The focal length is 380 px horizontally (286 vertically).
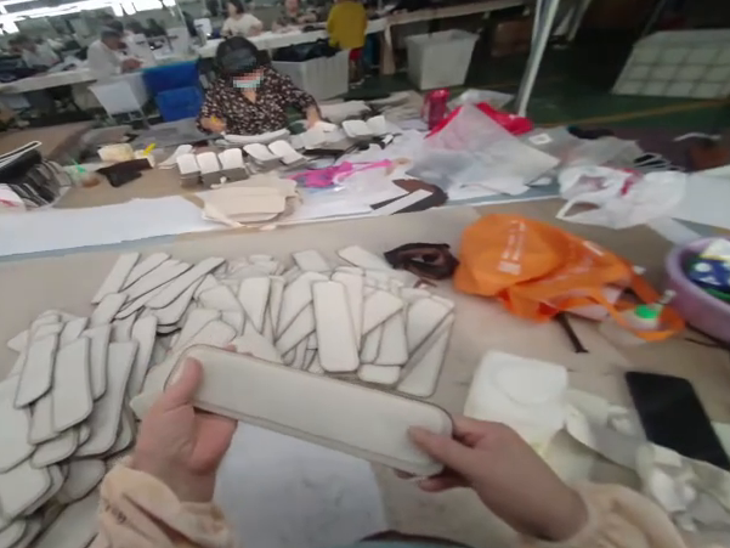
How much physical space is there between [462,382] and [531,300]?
24.1cm

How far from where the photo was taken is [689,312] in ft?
2.563

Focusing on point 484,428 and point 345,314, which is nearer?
point 484,428

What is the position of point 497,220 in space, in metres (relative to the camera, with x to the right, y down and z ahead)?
(0.285, -0.162, 0.922)

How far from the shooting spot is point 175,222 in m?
1.104

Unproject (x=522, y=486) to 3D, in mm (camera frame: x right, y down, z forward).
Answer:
(99, 186, 286)

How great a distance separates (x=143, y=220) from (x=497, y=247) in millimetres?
1049

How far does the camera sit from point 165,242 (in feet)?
3.393

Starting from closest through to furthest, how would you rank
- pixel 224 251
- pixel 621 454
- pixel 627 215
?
pixel 621 454 → pixel 224 251 → pixel 627 215

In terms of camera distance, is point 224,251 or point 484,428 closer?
point 484,428

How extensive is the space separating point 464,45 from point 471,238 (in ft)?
15.446

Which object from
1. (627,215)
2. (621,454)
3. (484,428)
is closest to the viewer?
(484,428)

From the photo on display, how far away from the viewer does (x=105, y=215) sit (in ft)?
3.853

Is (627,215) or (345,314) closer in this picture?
(345,314)

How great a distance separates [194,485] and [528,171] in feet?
4.415

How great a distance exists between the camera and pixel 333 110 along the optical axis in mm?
2235

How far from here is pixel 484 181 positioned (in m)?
1.264

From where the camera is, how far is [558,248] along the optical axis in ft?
2.847

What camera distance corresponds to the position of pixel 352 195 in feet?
3.902

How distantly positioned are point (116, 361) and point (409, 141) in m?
1.400

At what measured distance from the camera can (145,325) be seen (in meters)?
0.702

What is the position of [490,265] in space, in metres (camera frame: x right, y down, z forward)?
(0.240, -0.024, 0.830)

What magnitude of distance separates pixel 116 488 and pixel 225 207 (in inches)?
39.50
